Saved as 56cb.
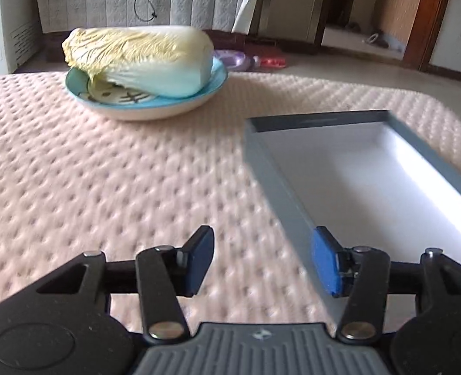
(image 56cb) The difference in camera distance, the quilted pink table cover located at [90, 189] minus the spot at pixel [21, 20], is -110 cm.
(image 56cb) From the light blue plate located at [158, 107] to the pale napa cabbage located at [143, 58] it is 7 cm.
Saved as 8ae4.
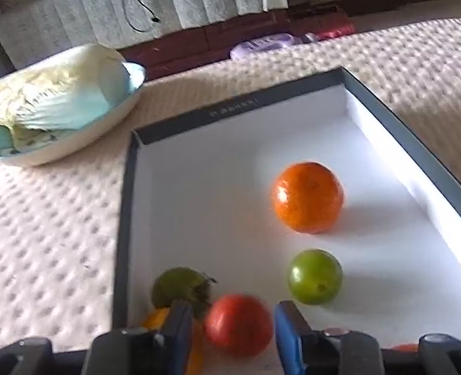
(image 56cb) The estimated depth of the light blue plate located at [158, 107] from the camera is 32 cm.
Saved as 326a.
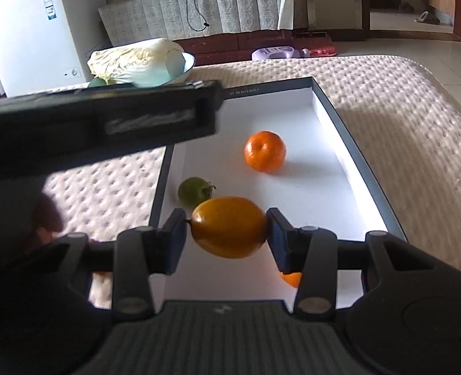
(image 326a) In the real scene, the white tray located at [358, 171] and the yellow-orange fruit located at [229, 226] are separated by 17 cm, point to point.
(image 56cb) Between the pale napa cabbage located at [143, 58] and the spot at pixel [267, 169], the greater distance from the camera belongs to the pale napa cabbage located at [143, 58].
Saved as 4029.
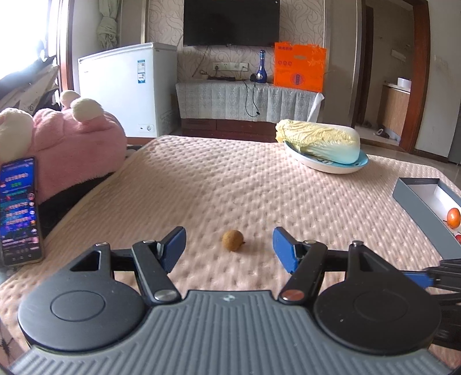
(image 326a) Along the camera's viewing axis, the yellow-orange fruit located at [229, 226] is 12 cm out.
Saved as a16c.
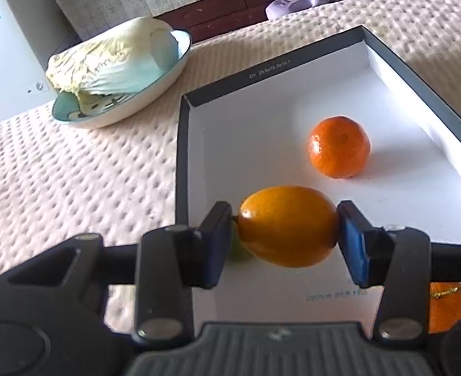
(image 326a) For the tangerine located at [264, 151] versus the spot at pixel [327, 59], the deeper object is the spot at pixel [327, 59].
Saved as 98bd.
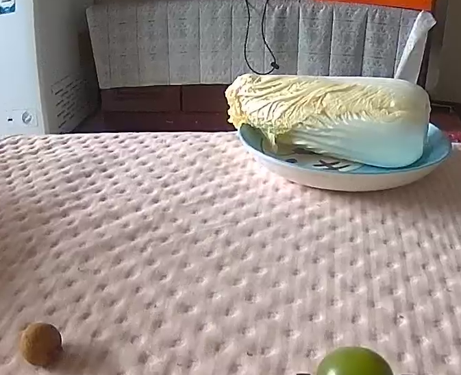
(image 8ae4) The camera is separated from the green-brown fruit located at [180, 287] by 23 cm.
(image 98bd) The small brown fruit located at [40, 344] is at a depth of 26 cm.
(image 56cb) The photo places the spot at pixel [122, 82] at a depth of 36 cm.
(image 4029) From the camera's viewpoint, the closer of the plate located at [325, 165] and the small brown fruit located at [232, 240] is the small brown fruit.
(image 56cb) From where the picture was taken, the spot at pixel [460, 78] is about 223 cm away.
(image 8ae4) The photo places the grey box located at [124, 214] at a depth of 27 cm.
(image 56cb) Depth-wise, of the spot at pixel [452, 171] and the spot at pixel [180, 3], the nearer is the spot at pixel [452, 171].
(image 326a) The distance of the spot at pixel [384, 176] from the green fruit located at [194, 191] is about 18 cm.
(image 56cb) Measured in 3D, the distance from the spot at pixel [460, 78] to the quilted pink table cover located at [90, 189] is 306 cm.
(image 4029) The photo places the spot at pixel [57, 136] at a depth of 27 cm.
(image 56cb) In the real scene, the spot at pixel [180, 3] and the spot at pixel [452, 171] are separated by 157 cm, point to point.
